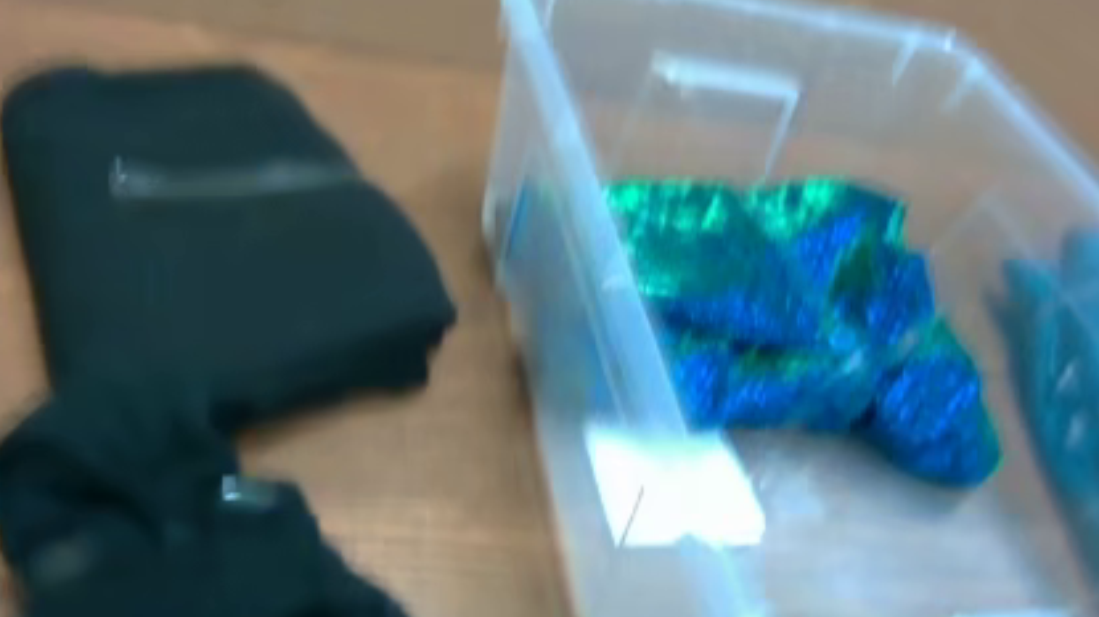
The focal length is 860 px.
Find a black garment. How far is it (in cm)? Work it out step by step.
Location: (231, 266)
Edge pixels: (30, 271), (385, 198)
Size in pixels = sqrt((385 - 30)^2 + (271 - 198)^2) = 362 px
Real size ≈ 15.4 cm
Distance = focal length * real size / size in pixels = 860 * 15.4 / 362 = 36.6 cm
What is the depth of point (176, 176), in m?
0.385
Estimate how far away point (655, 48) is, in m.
0.447
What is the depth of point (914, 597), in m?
0.382
